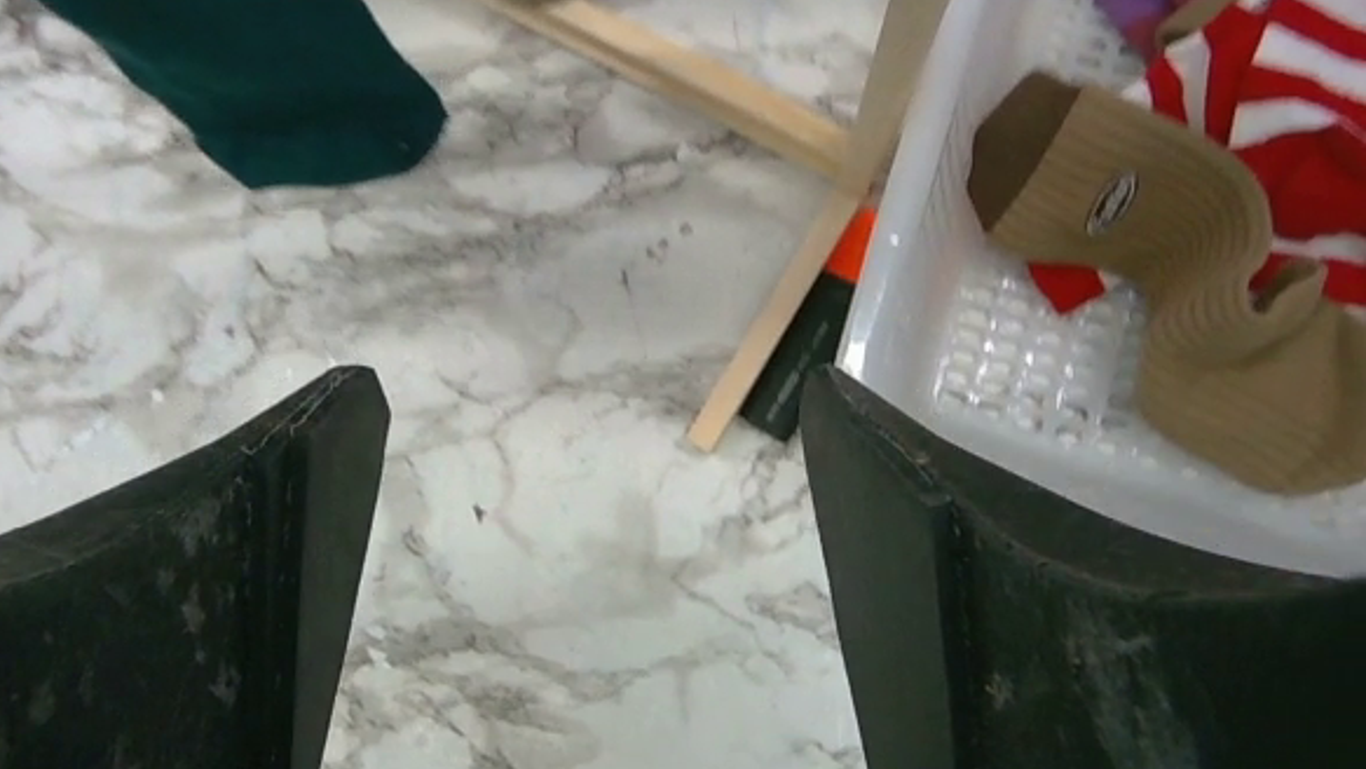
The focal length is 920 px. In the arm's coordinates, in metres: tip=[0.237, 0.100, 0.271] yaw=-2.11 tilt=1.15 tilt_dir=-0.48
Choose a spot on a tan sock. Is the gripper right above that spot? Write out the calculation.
Tan sock: at (1093, 181)
Where the gripper would land: (707, 477)
Error right in the picture ≈ 0.153 m
Error up in the picture ≈ 0.099 m
Picture right, in the arm's axes = (cos(yaw), sin(yaw)) = (cos(-2.11), sin(-2.11)) = (-0.513, -0.858)
Picture up, in the arm's axes = (-sin(yaw), cos(yaw)) = (0.858, -0.513)
Move = error right · picture right + error up · picture up = 0.153 · (-0.513, -0.858) + 0.099 · (0.858, -0.513) = (0.006, -0.182) m
Target = tip + move = (0.237, 0.100) + (0.006, -0.182) = (0.243, -0.082) m
Distance to move = √(0.006² + (-0.182)²) = 0.182 m
Lined up (within 0.02 m)? 0.182 ≥ 0.02, so no
